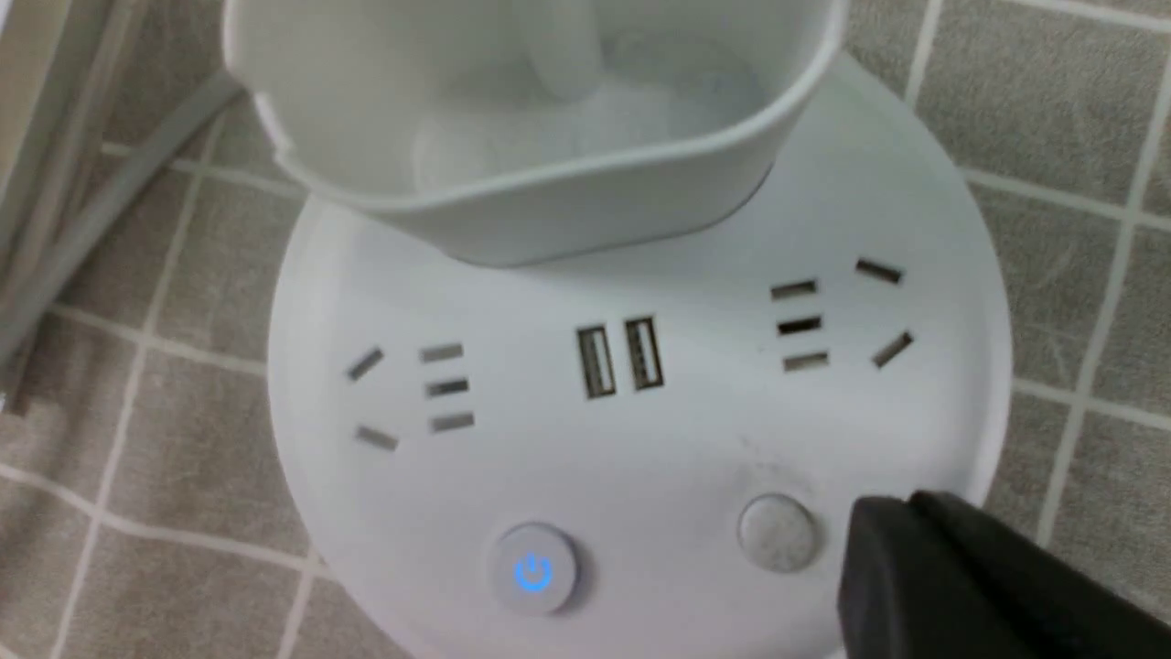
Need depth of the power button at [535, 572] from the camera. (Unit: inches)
5.6
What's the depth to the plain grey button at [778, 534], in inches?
5.5
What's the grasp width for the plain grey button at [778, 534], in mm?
14
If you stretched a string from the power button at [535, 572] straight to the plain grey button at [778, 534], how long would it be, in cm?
4.2
